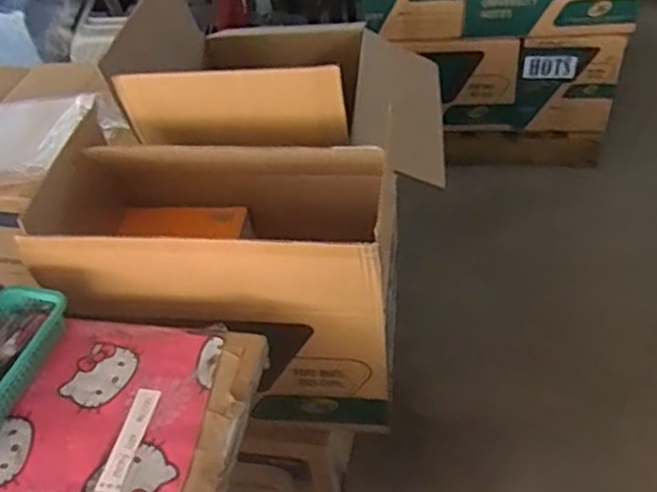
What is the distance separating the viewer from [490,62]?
184.2cm

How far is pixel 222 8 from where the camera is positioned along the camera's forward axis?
229.7 centimetres

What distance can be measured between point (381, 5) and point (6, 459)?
1457 millimetres

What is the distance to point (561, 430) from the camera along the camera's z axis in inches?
56.51

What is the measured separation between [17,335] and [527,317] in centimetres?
121.1

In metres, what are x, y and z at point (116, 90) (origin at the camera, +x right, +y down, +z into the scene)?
(-0.313, -0.230, 1.005)

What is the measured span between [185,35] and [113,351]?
72.1 cm

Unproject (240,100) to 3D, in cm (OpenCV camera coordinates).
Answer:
(-13.1, -21.6, 100.7)

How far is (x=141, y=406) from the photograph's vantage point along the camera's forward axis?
707 millimetres

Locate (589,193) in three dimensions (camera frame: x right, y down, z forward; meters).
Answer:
(0.740, -0.148, 1.930)

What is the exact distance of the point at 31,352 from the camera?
723mm

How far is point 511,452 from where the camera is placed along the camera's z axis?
141.6 centimetres

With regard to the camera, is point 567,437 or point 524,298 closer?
point 567,437

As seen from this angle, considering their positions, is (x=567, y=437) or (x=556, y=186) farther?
(x=556, y=186)

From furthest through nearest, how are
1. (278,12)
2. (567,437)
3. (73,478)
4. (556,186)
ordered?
1. (278,12)
2. (556,186)
3. (567,437)
4. (73,478)

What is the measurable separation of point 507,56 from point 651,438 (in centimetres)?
101.8

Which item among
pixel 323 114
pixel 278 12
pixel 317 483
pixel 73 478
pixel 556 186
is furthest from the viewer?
pixel 278 12

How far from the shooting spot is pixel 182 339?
779 millimetres

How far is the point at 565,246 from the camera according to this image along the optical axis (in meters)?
1.804

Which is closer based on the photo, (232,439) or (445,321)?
(232,439)

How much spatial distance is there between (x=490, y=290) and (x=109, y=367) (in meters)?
1.131

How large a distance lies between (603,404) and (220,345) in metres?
1.023

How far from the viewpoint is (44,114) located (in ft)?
3.832
